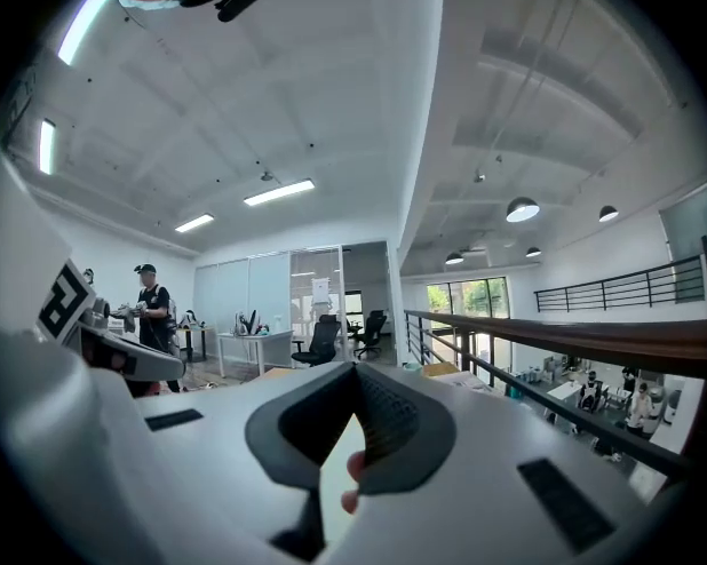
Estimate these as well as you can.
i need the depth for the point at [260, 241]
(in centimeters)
~355.6 cm
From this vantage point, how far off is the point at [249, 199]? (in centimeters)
~226.4 cm
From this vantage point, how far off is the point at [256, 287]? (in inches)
~134.0 in
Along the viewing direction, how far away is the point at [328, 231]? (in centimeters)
~330.3 cm
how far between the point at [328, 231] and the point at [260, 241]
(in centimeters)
~163.4 cm
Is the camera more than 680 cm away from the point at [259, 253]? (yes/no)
no
